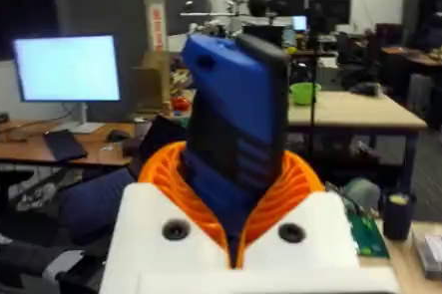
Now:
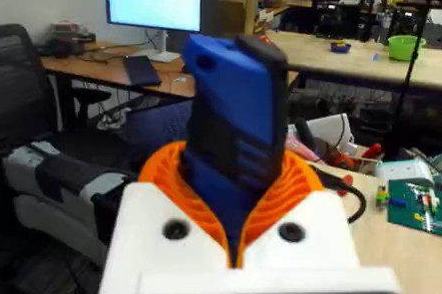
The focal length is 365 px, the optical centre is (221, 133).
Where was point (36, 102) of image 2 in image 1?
out of view
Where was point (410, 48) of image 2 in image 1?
[309, 93]
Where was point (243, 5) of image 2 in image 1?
[157, 71]
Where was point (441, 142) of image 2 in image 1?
[348, 172]
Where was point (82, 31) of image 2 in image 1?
out of view
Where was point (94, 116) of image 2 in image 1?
[13, 198]
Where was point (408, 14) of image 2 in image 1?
[302, 64]
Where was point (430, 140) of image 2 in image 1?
[339, 172]
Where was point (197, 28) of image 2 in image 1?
[116, 97]
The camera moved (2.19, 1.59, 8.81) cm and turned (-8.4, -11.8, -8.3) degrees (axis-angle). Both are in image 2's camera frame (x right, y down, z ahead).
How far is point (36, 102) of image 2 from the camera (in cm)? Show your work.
Match in image 1: out of view, so can't triangulate
Depth ≈ 185.8 cm
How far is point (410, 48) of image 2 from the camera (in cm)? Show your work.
Match in image 1: (309, 93)
Lens distortion: small
Corrected for the turn = (309, 93) rotated by (8.4, 11.8, 8.3) degrees = (407, 53)
Parallax in y = 53 − 48 = 5 px, too small to triangulate
Depth ≈ 224.3 cm
